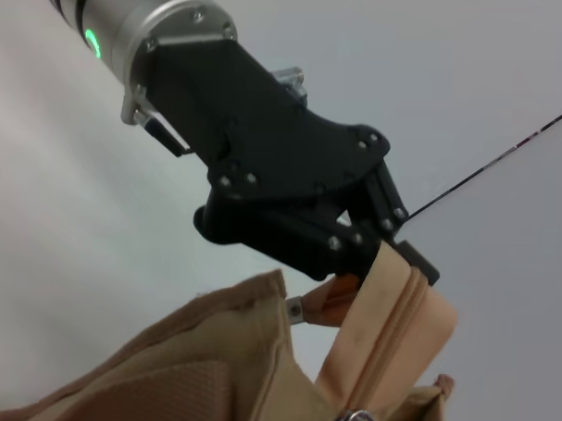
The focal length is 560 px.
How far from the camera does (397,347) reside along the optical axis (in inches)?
6.21

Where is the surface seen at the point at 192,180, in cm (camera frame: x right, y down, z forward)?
(-8.7, -2.9, 55.0)

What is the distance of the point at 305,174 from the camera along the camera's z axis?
18.5 cm

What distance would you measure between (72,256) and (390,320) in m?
0.300

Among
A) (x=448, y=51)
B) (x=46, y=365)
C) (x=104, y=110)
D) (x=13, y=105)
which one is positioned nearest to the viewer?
(x=46, y=365)

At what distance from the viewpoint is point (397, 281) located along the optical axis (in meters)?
0.163

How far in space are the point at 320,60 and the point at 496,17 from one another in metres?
0.187

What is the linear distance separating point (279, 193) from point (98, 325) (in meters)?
0.255

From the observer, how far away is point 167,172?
1.739ft

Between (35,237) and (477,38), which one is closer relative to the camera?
(35,237)

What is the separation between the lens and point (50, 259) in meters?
0.386

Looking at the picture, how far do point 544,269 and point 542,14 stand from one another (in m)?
0.257

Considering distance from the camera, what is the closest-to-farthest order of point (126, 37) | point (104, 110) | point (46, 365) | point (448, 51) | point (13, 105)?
point (126, 37) < point (46, 365) < point (13, 105) < point (104, 110) < point (448, 51)

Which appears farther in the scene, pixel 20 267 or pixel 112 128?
pixel 112 128

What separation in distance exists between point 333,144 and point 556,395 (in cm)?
36.5

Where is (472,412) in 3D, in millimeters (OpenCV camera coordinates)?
(169, 178, 498)

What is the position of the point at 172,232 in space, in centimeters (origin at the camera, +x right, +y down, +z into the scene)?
(-9.4, 1.9, 48.8)

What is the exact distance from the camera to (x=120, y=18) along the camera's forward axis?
0.214 meters

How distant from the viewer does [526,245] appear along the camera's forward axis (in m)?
0.561

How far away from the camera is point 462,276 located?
1.973 ft

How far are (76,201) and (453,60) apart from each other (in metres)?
0.417

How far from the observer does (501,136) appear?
649 mm

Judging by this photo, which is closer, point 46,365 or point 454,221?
point 46,365
